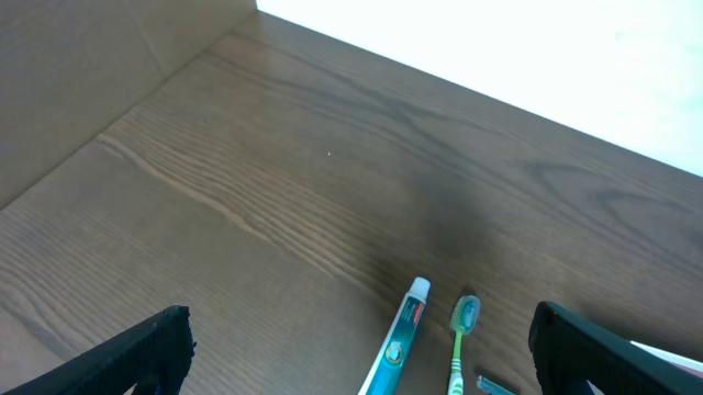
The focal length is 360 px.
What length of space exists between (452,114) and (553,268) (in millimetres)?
240

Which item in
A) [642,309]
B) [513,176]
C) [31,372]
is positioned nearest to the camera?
[31,372]

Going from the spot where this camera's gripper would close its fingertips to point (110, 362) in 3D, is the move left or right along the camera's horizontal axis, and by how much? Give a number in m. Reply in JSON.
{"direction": "left", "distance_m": 0.044}

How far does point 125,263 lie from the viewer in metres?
0.380

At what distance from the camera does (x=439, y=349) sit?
0.340 meters

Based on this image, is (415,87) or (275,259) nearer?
(275,259)

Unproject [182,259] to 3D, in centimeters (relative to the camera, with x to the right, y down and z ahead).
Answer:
(-18.5, 6.6, 38.3)

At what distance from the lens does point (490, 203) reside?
42.7 centimetres

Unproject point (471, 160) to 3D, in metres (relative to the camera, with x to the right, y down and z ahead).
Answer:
(0.152, -0.048, 0.461)

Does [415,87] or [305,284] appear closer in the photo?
[305,284]

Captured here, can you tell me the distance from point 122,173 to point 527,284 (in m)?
0.493

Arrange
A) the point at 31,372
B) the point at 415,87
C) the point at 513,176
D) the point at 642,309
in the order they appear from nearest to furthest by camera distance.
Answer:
the point at 31,372, the point at 642,309, the point at 513,176, the point at 415,87

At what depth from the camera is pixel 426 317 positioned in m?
0.355

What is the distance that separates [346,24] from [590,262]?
0.471 meters

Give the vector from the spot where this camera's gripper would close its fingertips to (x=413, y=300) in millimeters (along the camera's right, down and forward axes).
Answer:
(58, 65, 249)

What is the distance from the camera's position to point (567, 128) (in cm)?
49.2

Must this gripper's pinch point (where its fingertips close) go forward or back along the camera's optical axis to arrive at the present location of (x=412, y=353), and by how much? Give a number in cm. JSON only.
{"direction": "forward", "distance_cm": 24.2}

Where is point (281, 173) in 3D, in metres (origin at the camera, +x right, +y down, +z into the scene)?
(-0.090, -0.030, 0.445)

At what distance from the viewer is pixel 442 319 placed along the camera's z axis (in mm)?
355

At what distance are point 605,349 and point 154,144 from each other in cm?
51.6

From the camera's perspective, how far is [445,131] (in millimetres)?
486

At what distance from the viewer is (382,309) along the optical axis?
14.13 inches

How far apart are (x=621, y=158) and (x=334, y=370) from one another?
1.475 feet

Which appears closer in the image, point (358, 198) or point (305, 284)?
point (305, 284)

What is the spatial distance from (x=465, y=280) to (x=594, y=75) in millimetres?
300

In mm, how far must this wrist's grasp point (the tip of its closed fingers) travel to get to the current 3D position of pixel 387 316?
275

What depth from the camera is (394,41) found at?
1.764 ft
